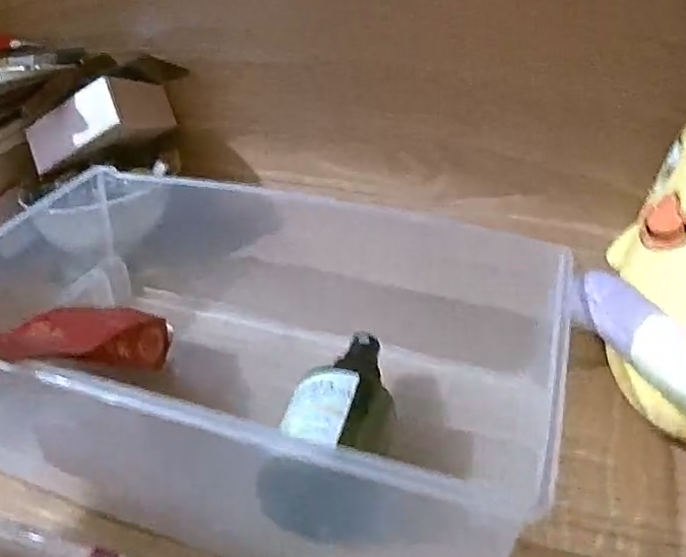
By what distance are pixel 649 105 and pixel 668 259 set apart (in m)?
0.133

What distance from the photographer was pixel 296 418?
22.0 cm

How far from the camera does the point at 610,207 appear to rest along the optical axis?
358 millimetres

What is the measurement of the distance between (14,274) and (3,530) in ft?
0.426

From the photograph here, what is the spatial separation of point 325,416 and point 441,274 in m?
0.109

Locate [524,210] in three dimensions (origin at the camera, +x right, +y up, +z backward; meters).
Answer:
(0.111, 0.045, -0.377)

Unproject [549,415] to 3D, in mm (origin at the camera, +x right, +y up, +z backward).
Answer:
(60, -38, -173)

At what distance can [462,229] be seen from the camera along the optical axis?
0.283 metres

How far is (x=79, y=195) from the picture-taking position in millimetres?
320

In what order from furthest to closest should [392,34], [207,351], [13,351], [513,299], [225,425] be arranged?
[392,34] > [207,351] > [513,299] > [13,351] > [225,425]

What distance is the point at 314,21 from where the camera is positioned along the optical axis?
1.197 ft

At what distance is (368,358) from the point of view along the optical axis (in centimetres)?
26.3

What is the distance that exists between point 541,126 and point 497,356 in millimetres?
143

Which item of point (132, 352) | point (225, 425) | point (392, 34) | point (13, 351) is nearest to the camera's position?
point (225, 425)

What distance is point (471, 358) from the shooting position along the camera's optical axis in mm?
312

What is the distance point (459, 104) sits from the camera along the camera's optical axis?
14.23 inches

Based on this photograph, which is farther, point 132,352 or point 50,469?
point 132,352

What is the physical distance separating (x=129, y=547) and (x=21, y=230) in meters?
0.164

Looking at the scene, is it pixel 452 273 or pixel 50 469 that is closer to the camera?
pixel 50 469

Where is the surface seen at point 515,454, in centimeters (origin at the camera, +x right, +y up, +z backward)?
(7.6, -7.5, -25.8)

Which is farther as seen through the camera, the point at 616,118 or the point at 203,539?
the point at 616,118

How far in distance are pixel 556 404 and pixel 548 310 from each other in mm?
119

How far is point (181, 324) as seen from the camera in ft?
1.103
